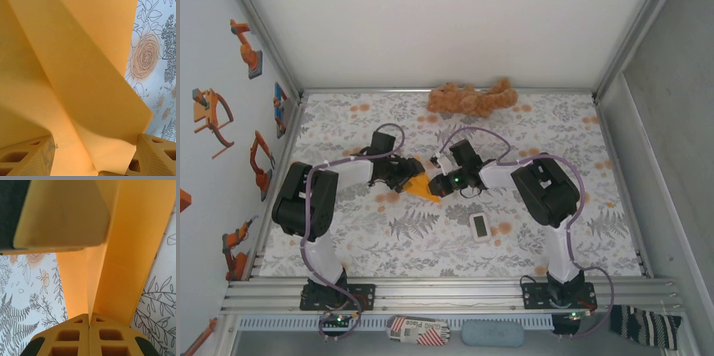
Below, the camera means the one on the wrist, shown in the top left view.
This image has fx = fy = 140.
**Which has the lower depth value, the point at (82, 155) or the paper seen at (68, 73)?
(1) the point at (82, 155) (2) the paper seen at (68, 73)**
2

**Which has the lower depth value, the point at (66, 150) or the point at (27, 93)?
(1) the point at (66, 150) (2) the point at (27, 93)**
2

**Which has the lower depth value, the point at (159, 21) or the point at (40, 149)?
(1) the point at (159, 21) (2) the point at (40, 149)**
2

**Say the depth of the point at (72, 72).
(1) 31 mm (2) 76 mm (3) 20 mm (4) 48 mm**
2

